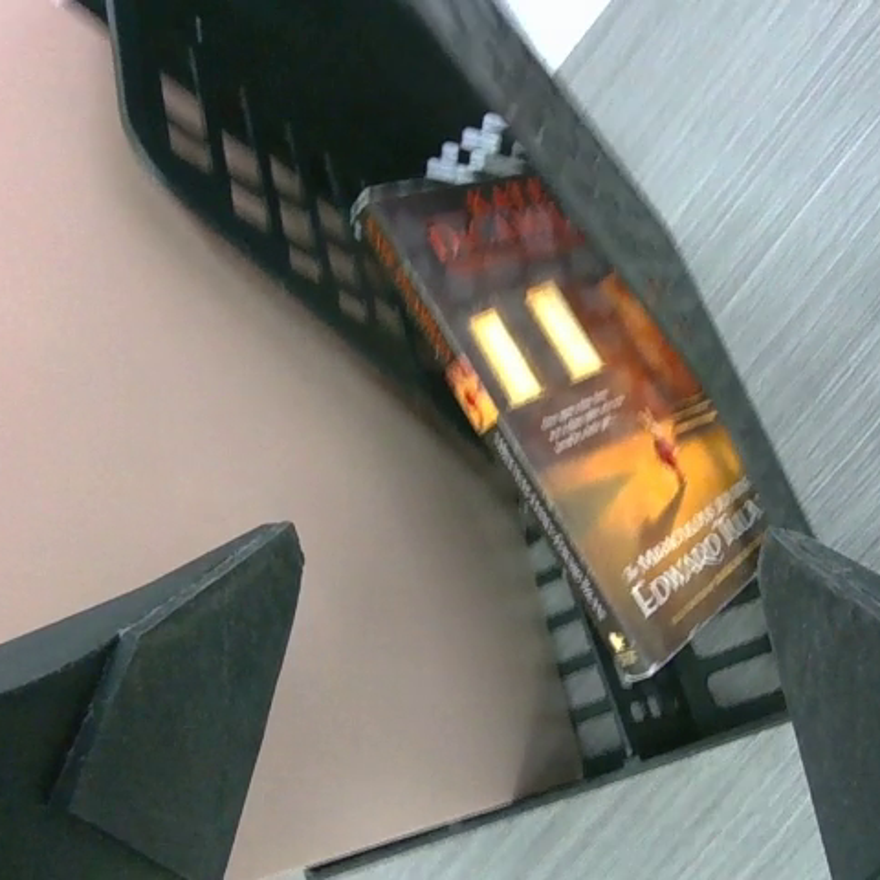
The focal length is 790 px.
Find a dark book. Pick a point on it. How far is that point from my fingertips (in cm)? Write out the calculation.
Where the fingertips would meet: pixel (523, 540), depth ≈ 14.9 cm
Dark book: pixel (587, 404), depth ≈ 30.7 cm
Ahead = object depth - fingertip depth = 30.7 - 14.9 = 15.8 cm
Right of the fingertips ≈ 2.1 cm
Down from the fingertips ≈ -3.3 cm
Straight-line distance = sqrt(ahead^2 + right^2 + down^2) = sqrt(15.8^2 + 2.1^2 + (-3.3)^2) = 16.3 cm
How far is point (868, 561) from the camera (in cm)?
35.1
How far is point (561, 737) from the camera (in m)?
0.38
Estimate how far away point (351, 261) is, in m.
0.28
